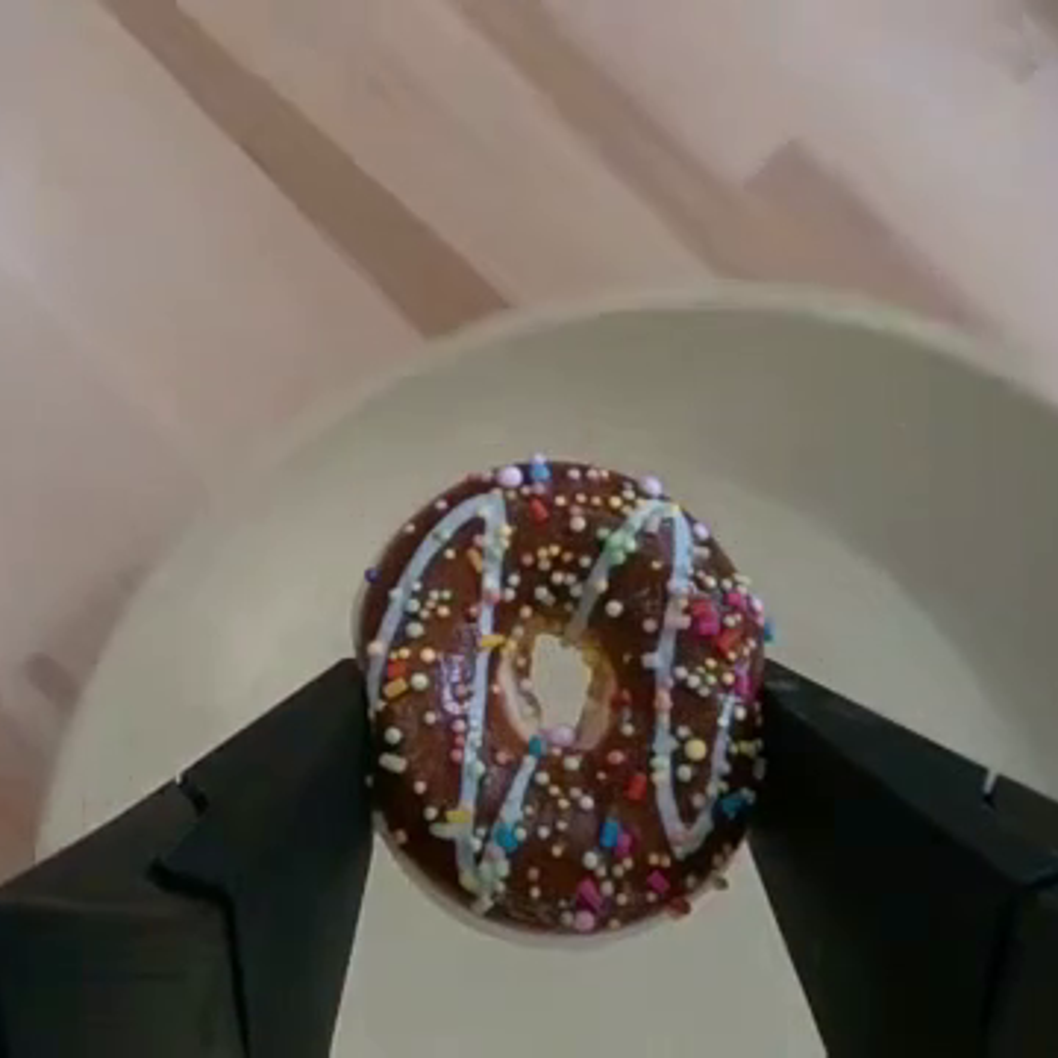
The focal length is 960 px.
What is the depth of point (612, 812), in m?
0.09
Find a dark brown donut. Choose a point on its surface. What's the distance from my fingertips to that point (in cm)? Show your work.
Where the fingertips would meet: at (568, 696), depth: about 10.9 cm
Dark brown donut: at (571, 824), depth: about 8.5 cm
Forward = object depth - fingertip depth = 8.5 - 10.9 = -2.4 cm
Right of the fingertips: about -0.2 cm
Down from the fingertips: about 0.7 cm
Total distance = sqrt(forward^2 + right^2 + down^2) = sqrt((-2.4)^2 + (-0.2)^2 + 0.7^2) = 2.5 cm
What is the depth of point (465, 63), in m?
0.15
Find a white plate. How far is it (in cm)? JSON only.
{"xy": [997, 592], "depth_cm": 14.6}
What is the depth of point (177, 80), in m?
0.15
